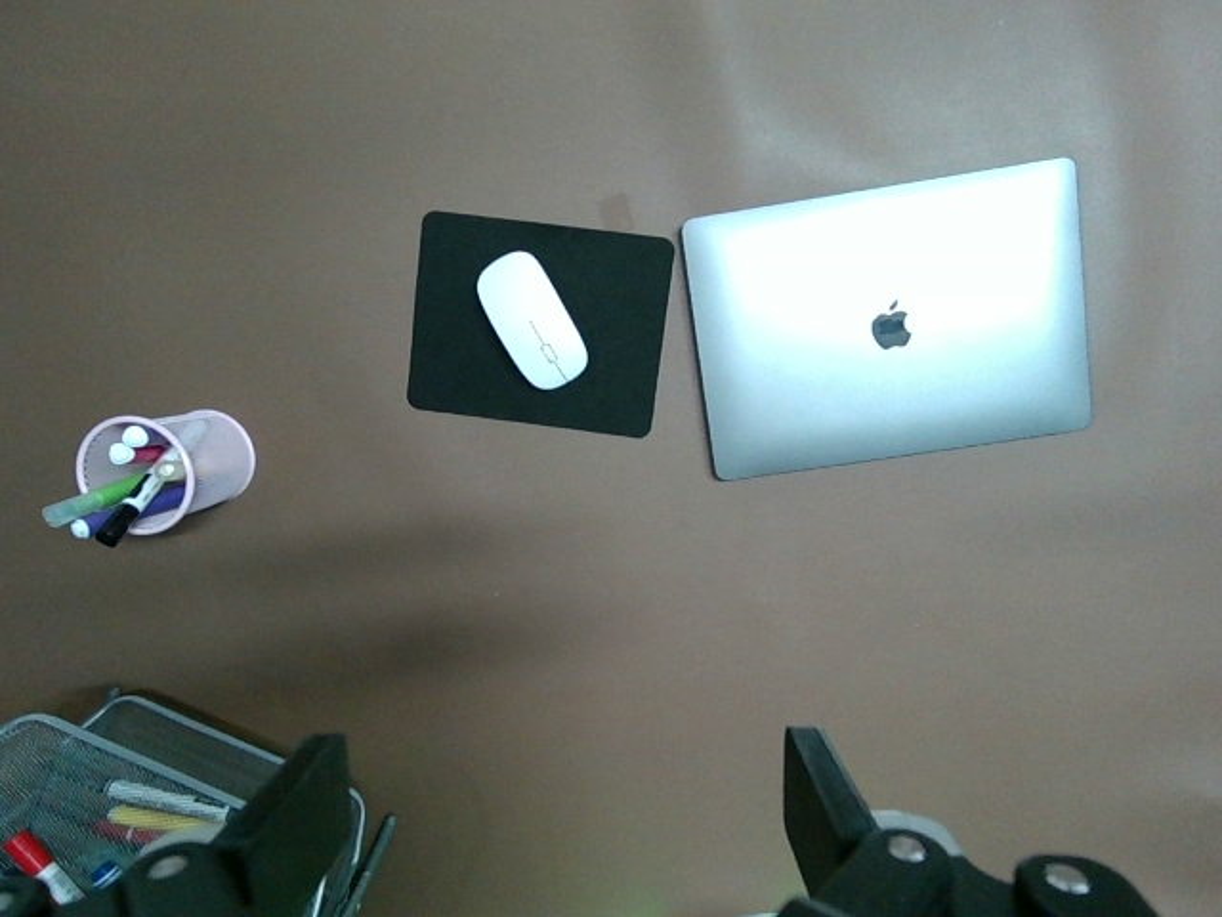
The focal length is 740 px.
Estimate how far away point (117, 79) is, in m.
0.597
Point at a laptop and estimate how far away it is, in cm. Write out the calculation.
Pixel: (905, 319)
Opposite edges: (698, 348), (1081, 292)
Span in pixels = sqrt((1081 - 698)^2 + (348 - 292)^2) = 387 px
Actual span ≈ 30.1 cm
Distance = focal length * actual span / span in pixels = 740 * 30.1 / 387 = 57.6 cm
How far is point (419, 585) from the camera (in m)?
0.648
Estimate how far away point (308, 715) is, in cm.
67.3
